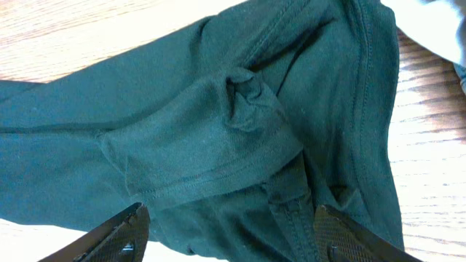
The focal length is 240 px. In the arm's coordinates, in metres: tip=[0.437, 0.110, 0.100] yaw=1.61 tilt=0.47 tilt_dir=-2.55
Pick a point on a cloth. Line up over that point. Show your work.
Cloth: at (220, 126)
Spot straight below the gripper: (260, 173)
Offset right in the picture: about -0.032 m
Offset up in the picture: about 0.034 m
Picture right, in the arm's axes = (cos(yaw), sin(yaw)) = (cos(1.61), sin(1.61)) = (-0.039, 0.999)
Picture up, in the arm's axes = (-sin(yaw), cos(yaw)) = (-0.999, -0.039)
Move = offset right * picture right + offset up * picture up = -0.032 * (-0.039, 0.999) + 0.034 * (-0.999, -0.039) = (-0.033, -0.033) m
Goal = tip + move = (0.437, 0.110) + (-0.033, -0.033) = (0.404, 0.077) m
Distance to move = sqrt((-0.033)^2 + (-0.033)^2) = 0.047 m
Lined up already (within 0.02 m)? 0.047 >= 0.02, so no
